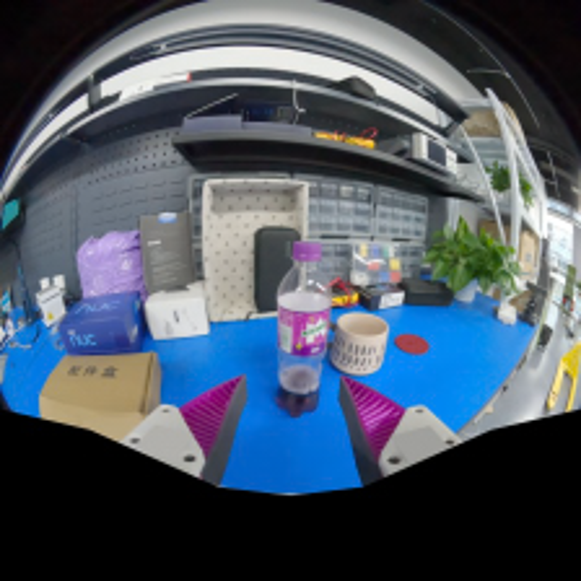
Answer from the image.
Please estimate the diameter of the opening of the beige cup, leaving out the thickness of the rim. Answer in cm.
8.6 cm
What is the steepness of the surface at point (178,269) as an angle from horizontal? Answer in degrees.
88 deg
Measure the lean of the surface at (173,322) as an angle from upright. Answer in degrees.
0 deg
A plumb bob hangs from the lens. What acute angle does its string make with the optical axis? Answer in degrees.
70 deg
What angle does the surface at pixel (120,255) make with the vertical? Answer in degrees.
7 deg
